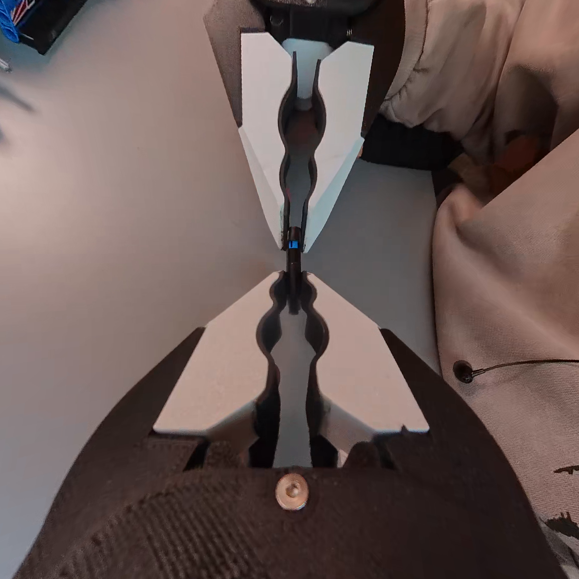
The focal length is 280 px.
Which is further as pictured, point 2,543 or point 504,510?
point 2,543

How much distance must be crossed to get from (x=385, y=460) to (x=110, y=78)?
26.8 centimetres

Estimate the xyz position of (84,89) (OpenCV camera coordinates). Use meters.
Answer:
(-0.131, -0.128, 0.187)

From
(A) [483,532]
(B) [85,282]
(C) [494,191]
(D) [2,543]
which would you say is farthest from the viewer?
(C) [494,191]

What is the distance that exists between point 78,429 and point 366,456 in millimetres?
134

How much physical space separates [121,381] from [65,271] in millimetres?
64

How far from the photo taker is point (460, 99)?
0.27 m

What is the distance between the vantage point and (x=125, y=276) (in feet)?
0.51

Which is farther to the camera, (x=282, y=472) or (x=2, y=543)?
(x=2, y=543)

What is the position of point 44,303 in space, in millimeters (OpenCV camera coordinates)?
(-119, 7, 138)

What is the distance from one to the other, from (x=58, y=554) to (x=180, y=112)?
24.4 centimetres

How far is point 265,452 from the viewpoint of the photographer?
0.495 feet

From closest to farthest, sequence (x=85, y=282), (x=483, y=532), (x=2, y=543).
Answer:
(x=483, y=532) → (x=2, y=543) → (x=85, y=282)

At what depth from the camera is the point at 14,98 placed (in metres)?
0.17

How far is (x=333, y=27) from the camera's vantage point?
0.14m

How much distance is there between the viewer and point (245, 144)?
0.477 ft

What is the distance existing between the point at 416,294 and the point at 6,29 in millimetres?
328

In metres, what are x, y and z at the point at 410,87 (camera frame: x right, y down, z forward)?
(0.107, -0.176, 0.251)

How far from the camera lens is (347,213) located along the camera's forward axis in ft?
0.80

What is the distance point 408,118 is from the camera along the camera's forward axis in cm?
27.3

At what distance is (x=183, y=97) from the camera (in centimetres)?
21.8

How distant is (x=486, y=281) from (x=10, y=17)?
1.131 feet

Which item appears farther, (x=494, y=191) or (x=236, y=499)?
(x=494, y=191)
